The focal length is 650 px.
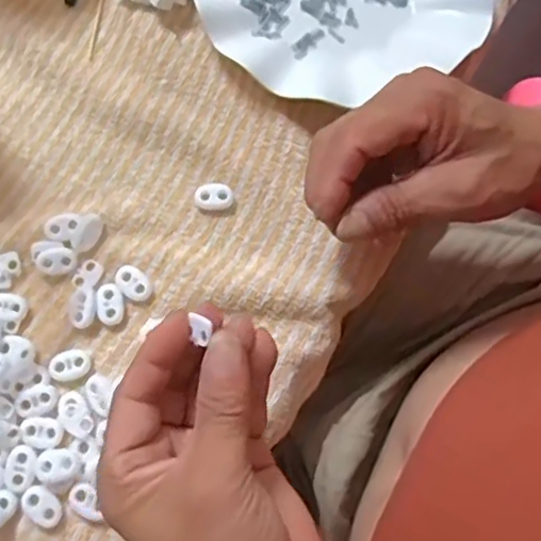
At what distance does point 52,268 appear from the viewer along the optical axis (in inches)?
14.08

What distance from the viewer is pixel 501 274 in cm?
43.1

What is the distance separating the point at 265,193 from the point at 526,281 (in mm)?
175

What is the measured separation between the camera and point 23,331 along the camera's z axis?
35.2 cm

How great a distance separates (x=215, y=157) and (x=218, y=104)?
36 millimetres

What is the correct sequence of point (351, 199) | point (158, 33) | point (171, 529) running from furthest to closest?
point (158, 33)
point (351, 199)
point (171, 529)

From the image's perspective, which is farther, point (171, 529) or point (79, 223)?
point (79, 223)

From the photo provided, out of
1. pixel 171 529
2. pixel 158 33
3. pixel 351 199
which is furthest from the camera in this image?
pixel 158 33

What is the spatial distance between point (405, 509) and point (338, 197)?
0.540 feet

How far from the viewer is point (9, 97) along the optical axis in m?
0.380

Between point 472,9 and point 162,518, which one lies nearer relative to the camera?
point 162,518

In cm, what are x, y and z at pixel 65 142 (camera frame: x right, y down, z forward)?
(-12.4, -7.8, 37.8)

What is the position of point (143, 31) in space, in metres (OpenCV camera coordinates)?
(-0.081, -0.152, 0.394)

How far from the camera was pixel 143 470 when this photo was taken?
0.278 metres

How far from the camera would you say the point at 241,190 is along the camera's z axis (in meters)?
0.381

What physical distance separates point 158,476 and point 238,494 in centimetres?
3.5

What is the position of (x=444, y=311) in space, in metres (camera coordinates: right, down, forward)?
(0.107, 0.023, 0.425)

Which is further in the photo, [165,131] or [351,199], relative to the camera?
[165,131]

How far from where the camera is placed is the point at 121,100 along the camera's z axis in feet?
1.251

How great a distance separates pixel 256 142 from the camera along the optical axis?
1.280 ft

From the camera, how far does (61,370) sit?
0.347 metres

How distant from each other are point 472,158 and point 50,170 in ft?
0.766

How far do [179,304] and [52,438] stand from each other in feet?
0.310
